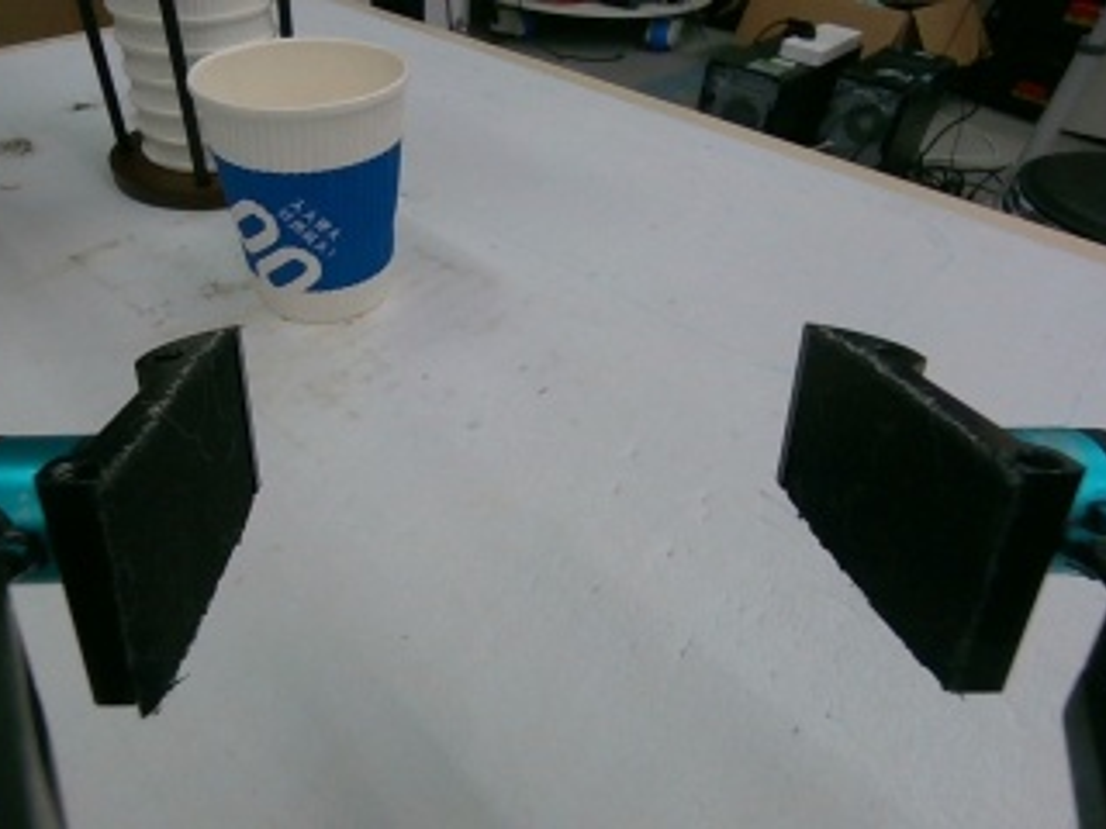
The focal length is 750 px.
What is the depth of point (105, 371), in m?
0.283
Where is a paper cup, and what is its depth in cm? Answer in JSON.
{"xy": [264, 115], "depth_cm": 24.2}
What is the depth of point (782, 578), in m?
0.220
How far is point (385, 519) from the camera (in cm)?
23.3
